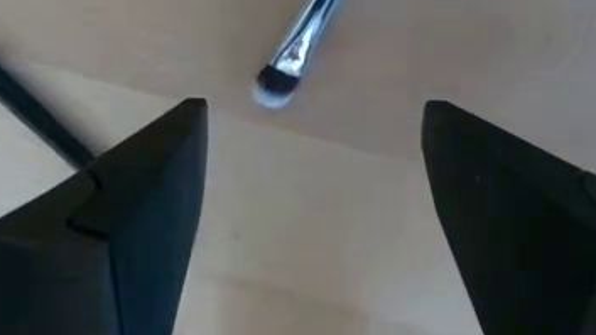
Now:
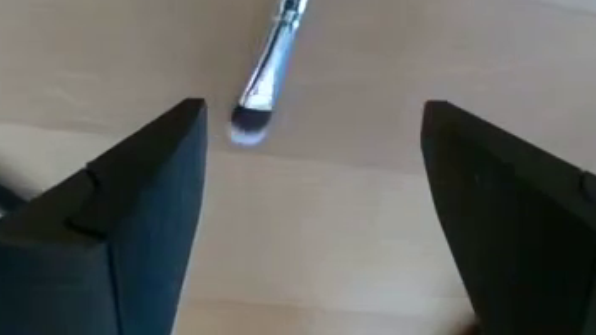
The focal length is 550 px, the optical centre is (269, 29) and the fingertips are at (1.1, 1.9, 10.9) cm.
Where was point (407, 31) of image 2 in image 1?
[474, 19]
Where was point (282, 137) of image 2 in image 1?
[310, 112]
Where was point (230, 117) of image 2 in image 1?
[257, 75]
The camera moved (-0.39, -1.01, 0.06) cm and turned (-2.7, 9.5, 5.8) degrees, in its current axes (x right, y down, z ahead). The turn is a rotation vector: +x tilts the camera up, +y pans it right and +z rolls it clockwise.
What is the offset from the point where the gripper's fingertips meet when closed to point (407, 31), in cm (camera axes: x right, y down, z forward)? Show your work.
Match in image 1: (474, 19)
Lens distortion: small
With the camera's turn undone = (474, 19) rotated by (2.7, -9.5, -5.8) degrees = (373, -21)
Shift in y = -21 - 31 = -52 px
Pixels from centre = -21 - 29 = -50 px
Depth = (focal length × move down - pixels from centre × move ahead) / shift = (550 × (-1.01) - (-50) × 0.06) / (-52) = (-555.5 - (-3)) / (-52) = -552.5 / (-52) = 10.6 cm
Right of the camera = (x - centre x) × depth / focal length = (407 - 269) × 10.6 / 550 = 2.7 cm
Down from the camera = (y - centre y) × depth / focal length = (31 - 29) × 10.6 / 550 = 0.0 cm
Offset = (right, down, depth) - fingertips = (2.7, 0.0, 10.6) - (1.1, 1.9, 10.9) = (1.6, -1.9, -0.3) cm
Between the fingers? no
